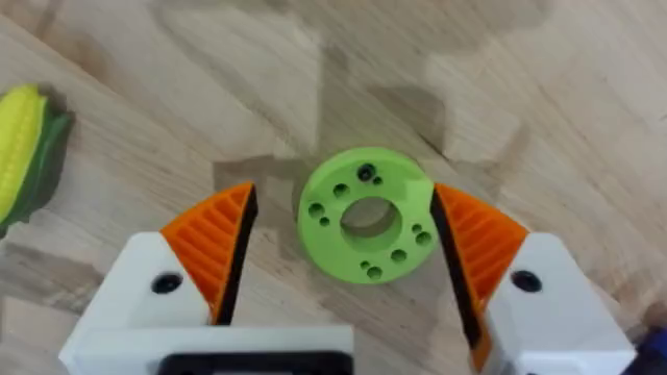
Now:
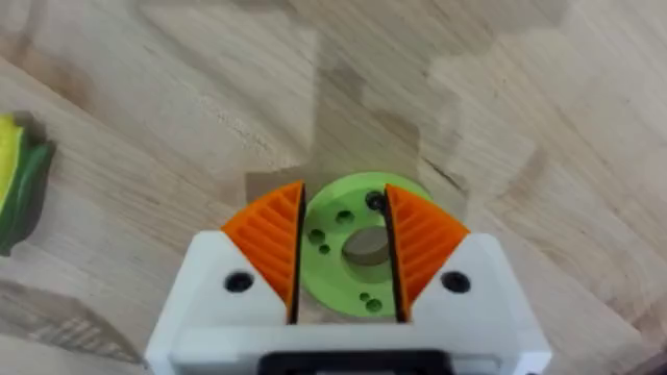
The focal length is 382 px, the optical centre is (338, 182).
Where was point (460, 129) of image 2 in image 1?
[450, 105]
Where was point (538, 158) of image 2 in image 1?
[523, 134]
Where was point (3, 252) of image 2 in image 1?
[22, 219]
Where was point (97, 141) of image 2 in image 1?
[113, 112]
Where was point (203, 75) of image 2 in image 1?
[214, 51]
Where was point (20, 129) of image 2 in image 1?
[42, 101]
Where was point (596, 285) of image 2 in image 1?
[578, 257]
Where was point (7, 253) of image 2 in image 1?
[27, 220]
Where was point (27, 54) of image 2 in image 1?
[50, 29]
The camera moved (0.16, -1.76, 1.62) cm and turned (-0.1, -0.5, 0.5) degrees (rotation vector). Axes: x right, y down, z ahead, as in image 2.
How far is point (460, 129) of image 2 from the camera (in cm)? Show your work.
Match in image 1: (450, 105)
Lens distortion: small
Corrected for the turn = (450, 105) rotated by (0.1, 0.5, -0.5) degrees = (453, 103)
Parallax in y = 103 - 129 = -26 px
Pixels from centre = 103 - 182 = -79 px
Depth = (focal length * move down - pixels from centre * move ahead) / parallax = (382 * (-1.76) - (-79) * 1.62) / (-26) = (-672.32 - (-127.98)) / (-26) = -544.34 / (-26) = 20.9 cm
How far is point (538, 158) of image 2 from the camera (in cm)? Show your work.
Match in image 1: (523, 134)
Lens distortion: small
Corrected for the turn = (523, 134) rotated by (0.1, 0.5, -0.5) degrees = (527, 131)
Parallax in y = 131 - 158 = -27 px
Pixels from centre = 131 - 182 = -51 px
Depth = (focal length * move down - pixels from centre * move ahead) / parallax = (382 * (-1.76) - (-51) * 1.62) / (-27) = (-672.32 - (-82.62)) / (-27) = -589.7 / (-27) = 21.8 cm
